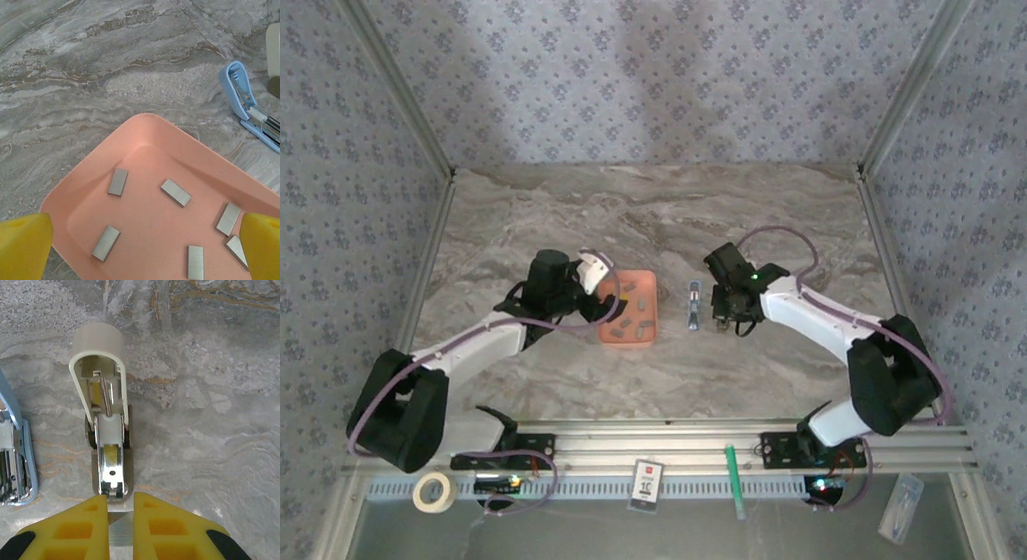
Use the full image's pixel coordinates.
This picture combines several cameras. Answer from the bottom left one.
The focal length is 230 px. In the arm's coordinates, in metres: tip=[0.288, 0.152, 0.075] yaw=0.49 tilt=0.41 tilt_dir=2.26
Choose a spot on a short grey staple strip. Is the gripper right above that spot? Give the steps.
Short grey staple strip: pixel (120, 537)
Where the gripper would land: (126, 475)
Gap right in the picture ≈ -0.001 m
Gap up in the picture ≈ -0.019 m
Picture right, in the arm's axes = (cos(yaw), sin(yaw)) = (cos(0.49), sin(0.49)) = (0.882, 0.471)
Picture up, in the arm's axes = (-sin(yaw), cos(yaw)) = (-0.471, 0.882)
Move = gap right × picture right + gap up × picture up = -0.001 × (0.882, 0.471) + (-0.019) × (-0.471, 0.882) = (0.008, -0.017) m
Target = tip + move = (0.288, 0.152) + (0.008, -0.017) = (0.296, 0.135) m
Length of the move = √(0.008² + (-0.017)²) = 0.019 m
Lined up (within 0.02 m)? 0.019 < 0.02, so yes
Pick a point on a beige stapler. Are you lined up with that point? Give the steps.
Beige stapler: pixel (106, 426)
Where the gripper would land: (126, 475)
Gap right in the picture ≈ -0.011 m
Gap up in the picture ≈ 0.030 m
Picture right, in the arm's axes = (cos(yaw), sin(yaw)) = (cos(0.49), sin(0.49)) = (0.882, 0.471)
Picture up, in the arm's axes = (-sin(yaw), cos(yaw)) = (-0.471, 0.882)
Move = gap right × picture right + gap up × picture up = -0.011 × (0.882, 0.471) + 0.030 × (-0.471, 0.882) = (-0.024, 0.021) m
Target = tip + move = (0.288, 0.152) + (-0.024, 0.021) = (0.264, 0.173) m
Length of the move = √((-0.024)² + 0.021²) = 0.032 m
Lined up (within 0.02 m)? 0.032 ≥ 0.02, so no
